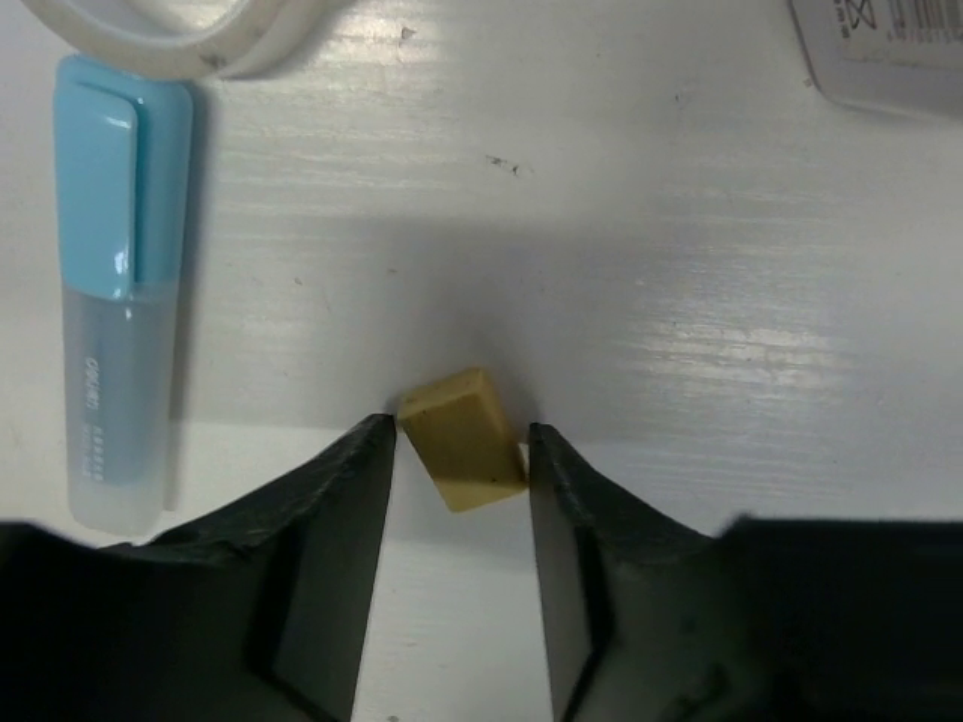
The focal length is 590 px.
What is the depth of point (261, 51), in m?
0.104
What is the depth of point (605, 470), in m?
0.158
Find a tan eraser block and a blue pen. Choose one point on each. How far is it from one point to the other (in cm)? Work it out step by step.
Tan eraser block: at (453, 420), depth ≈ 14.1 cm
Blue pen: at (122, 127), depth ≈ 10.7 cm
Difference in the image plane ≈ 8.2 cm
Depth difference = 14.1 − 10.7 = 3.4 cm
Total distance = √(difference in the image plane² + depth difference²) = √(8.2² + 3.4²) = 8.9 cm
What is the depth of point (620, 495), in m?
0.096
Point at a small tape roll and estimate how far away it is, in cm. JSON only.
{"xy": [259, 30], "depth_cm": 9.7}
